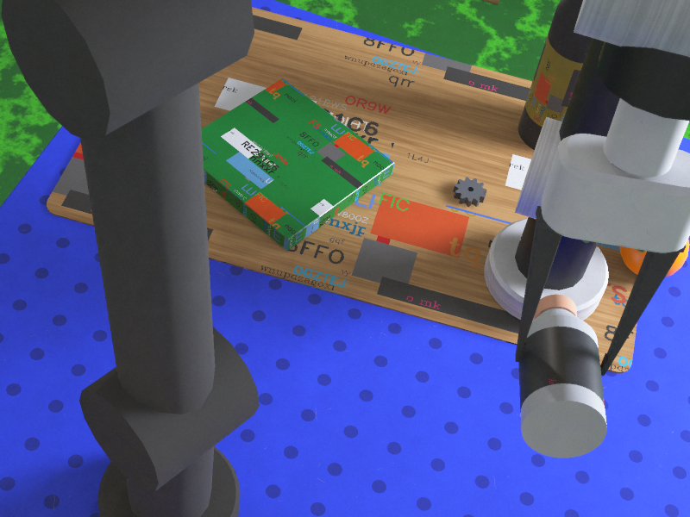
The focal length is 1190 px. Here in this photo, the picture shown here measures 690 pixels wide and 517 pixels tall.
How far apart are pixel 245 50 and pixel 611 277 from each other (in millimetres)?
748

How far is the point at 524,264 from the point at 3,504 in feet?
1.91

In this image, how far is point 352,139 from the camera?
55.26 inches

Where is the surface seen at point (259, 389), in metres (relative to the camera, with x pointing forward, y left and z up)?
(1.202, 0.087, -0.132)

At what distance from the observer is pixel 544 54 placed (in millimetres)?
1372

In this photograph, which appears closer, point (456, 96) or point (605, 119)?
point (605, 119)

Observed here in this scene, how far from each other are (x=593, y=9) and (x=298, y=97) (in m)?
0.86

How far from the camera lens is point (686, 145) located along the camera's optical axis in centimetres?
149.9

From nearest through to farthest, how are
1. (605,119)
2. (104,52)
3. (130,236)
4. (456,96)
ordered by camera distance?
(104,52) < (130,236) < (605,119) < (456,96)

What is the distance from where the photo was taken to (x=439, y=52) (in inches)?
112.17

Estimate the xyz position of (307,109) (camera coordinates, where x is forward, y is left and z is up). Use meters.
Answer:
(1.426, 0.045, 0.179)

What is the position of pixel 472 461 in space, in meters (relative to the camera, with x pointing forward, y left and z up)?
(1.179, -0.126, -0.201)

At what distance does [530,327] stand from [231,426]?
286 mm

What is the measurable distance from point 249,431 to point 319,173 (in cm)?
33.6

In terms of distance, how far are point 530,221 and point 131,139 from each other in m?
0.63

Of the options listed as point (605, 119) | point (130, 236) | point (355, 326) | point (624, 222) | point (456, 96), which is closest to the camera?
point (624, 222)

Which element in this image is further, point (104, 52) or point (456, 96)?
point (456, 96)

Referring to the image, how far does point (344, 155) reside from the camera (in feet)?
4.55

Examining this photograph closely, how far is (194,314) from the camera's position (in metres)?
0.84

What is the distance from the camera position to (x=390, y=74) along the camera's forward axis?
1513 mm

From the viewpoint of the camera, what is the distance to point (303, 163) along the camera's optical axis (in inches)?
53.95

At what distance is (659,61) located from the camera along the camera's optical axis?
62.0 centimetres

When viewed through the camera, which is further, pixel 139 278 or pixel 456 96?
pixel 456 96
